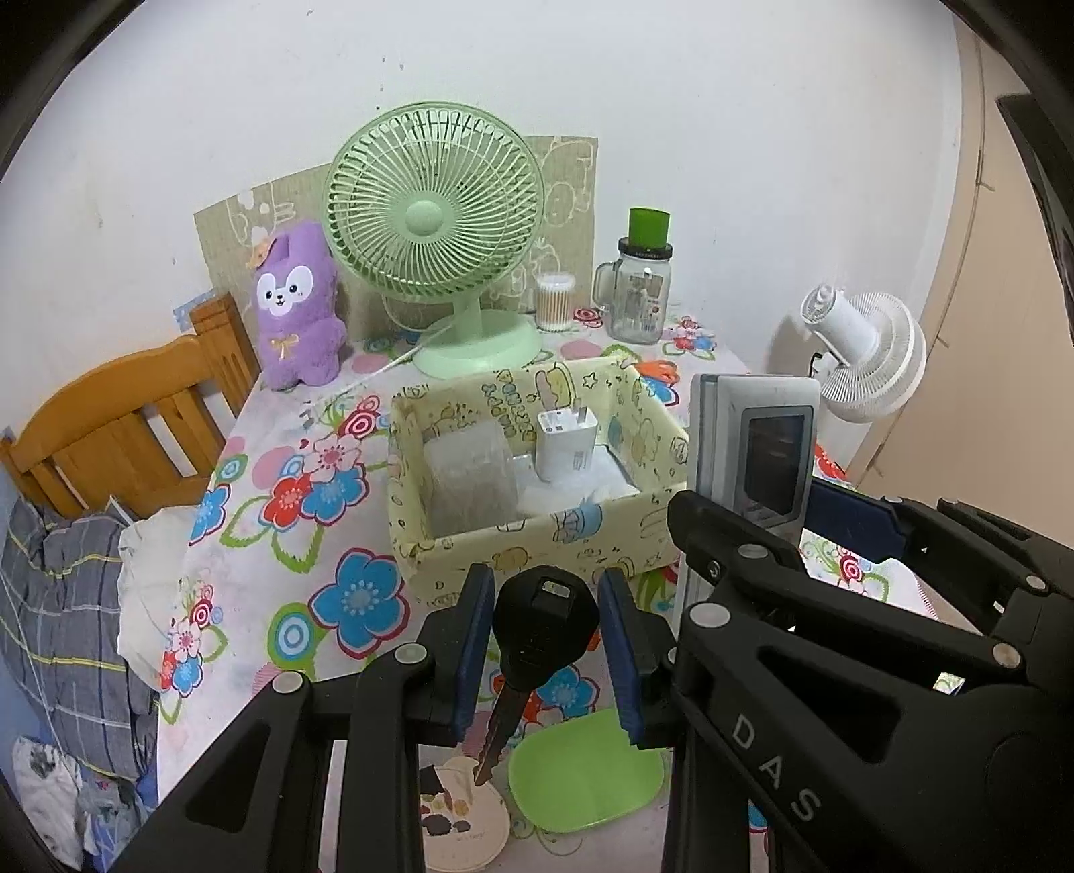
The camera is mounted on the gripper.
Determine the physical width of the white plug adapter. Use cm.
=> ~5.0cm
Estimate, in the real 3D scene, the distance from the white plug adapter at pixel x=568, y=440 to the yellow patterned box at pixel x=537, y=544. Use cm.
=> ~12.9cm
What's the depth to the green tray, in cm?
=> ~19.8cm
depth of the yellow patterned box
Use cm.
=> ~22.1cm
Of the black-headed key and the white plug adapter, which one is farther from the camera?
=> The white plug adapter
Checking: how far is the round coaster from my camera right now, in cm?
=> ~17.6cm
